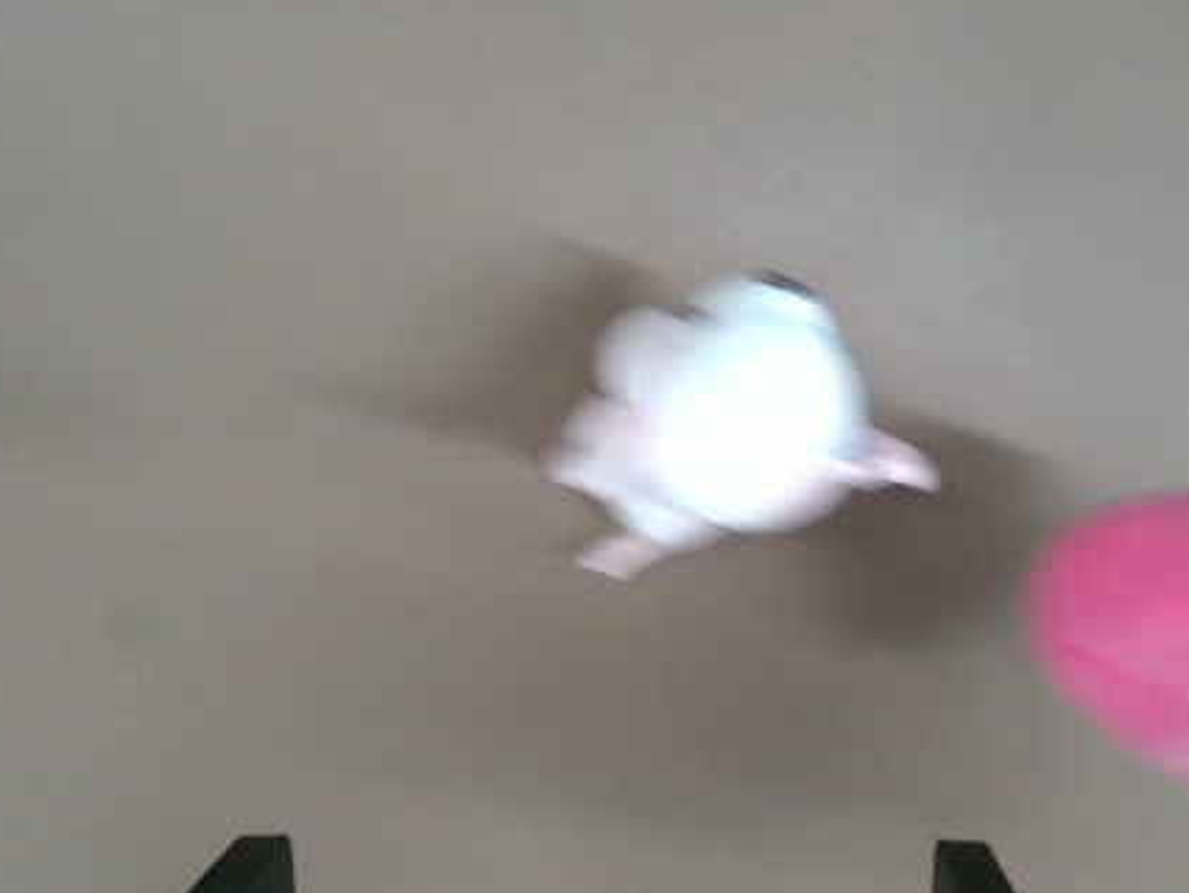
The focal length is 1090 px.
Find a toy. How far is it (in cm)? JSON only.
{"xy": [724, 425], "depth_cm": 44.9}
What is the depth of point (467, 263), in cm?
55.7
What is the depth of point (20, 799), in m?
0.566
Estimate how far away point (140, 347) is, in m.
0.524
